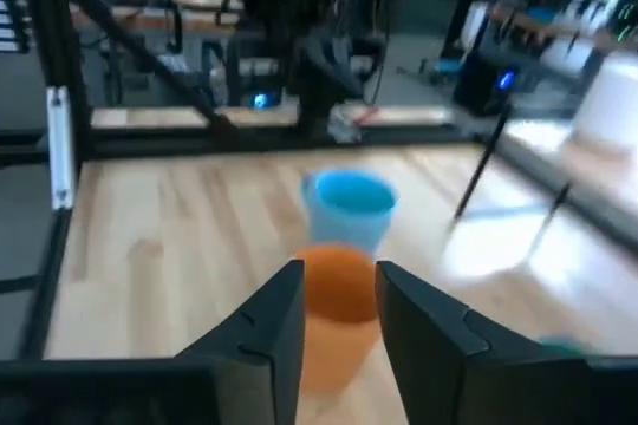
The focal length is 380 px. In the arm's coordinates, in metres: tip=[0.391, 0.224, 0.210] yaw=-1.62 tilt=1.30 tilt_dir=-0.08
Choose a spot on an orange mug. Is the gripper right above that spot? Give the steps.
Orange mug: pixel (343, 329)
Spot straight below the gripper: below the picture
Gap right in the picture ≈ 0.021 m
Gap up in the picture ≈ 0.080 m
Picture right, in the arm's axes = (cos(yaw), sin(yaw)) = (cos(-1.62), sin(-1.62)) = (-0.049, -0.999)
Picture up, in the arm's axes = (-sin(yaw), cos(yaw)) = (0.999, -0.049)
Move = gap right × picture right + gap up × picture up = 0.021 × (-0.049, -0.999) + 0.080 × (0.999, -0.049) = (0.079, -0.025) m
New position = tip + move = (0.391, 0.224) + (0.079, -0.025) = (0.470, 0.199) m
Length of the move = √(0.079² + (-0.025)²) = 0.083 m
Lined up (within 0.02 m)? 0.083 ≥ 0.02, so no
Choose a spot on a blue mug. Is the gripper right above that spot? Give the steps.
Blue mug: pixel (351, 200)
Spot straight below the gripper: below the picture
Gap right in the picture ≈ 0.047 m
Gap up in the picture ≈ 0.280 m
Picture right, in the arm's axes = (cos(yaw), sin(yaw)) = (cos(-1.62), sin(-1.62)) = (-0.049, -0.999)
Picture up, in the arm's axes = (-sin(yaw), cos(yaw)) = (0.999, -0.049)
Move = gap right × picture right + gap up × picture up = 0.047 × (-0.049, -0.999) + 0.280 × (0.999, -0.049) = (0.277, -0.061) m
New position = tip + move = (0.391, 0.224) + (0.277, -0.061) = (0.668, 0.163) m
Length of the move = √(0.277² + (-0.061)²) = 0.284 m
Lined up (within 0.02 m)? 0.284 ≥ 0.02, so no
